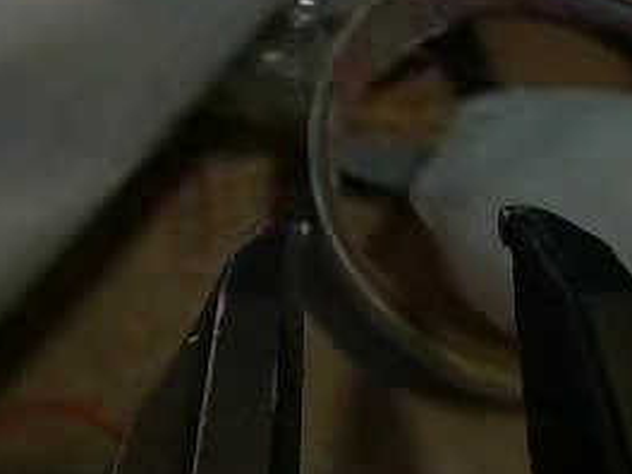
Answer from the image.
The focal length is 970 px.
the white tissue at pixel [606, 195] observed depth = 14.3 centimetres
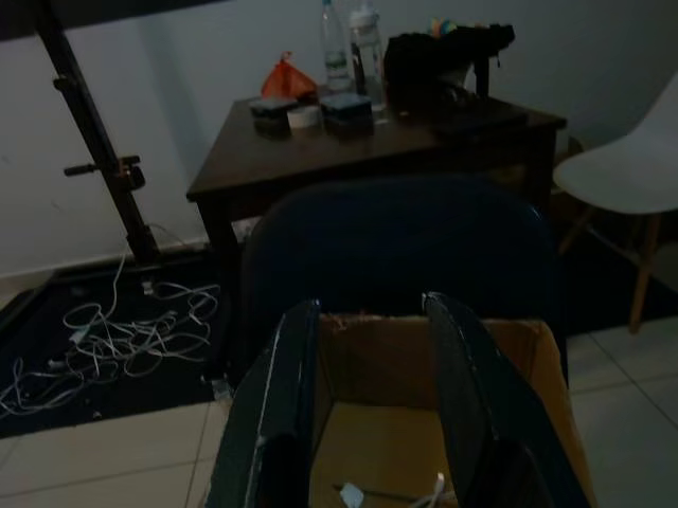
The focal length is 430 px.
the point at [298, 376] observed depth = 7.5 centimetres
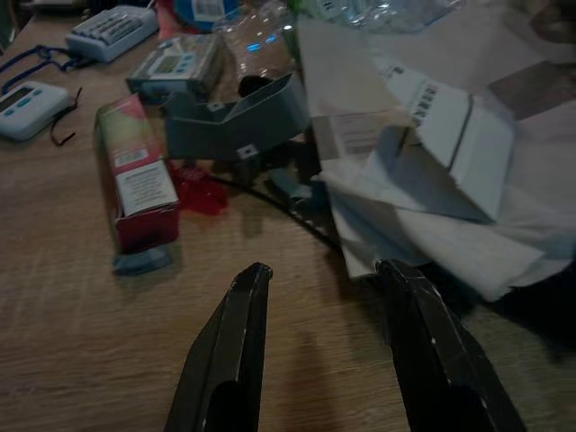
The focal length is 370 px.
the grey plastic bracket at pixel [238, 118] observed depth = 21.5 centimetres
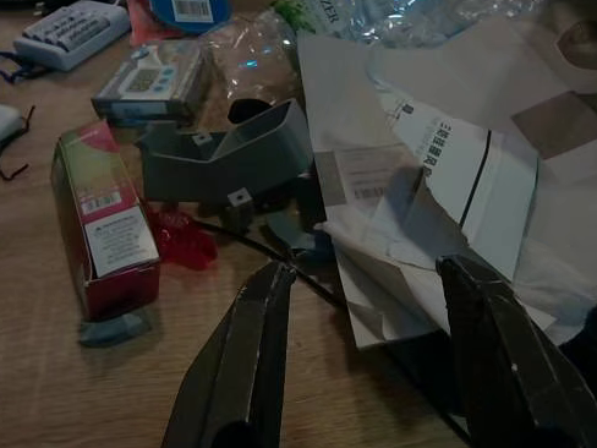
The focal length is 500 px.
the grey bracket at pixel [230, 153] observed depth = 25.2 centimetres
